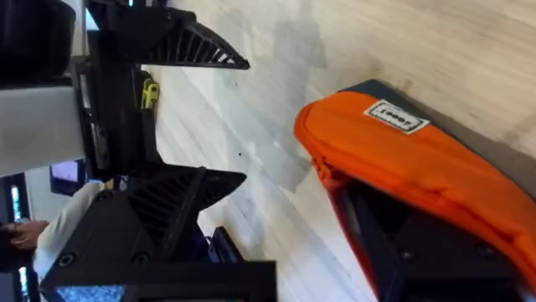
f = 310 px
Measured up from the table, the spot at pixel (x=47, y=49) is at 21 cm.
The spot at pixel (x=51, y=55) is 21 cm above the table.
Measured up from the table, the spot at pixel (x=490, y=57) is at 0 cm.
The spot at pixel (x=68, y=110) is 21 cm above the table.
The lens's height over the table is 23 cm.
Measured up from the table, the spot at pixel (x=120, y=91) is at 17 cm.
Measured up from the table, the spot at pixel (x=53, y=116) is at 21 cm.
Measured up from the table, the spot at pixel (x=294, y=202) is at 0 cm.
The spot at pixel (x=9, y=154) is 24 cm above the table.
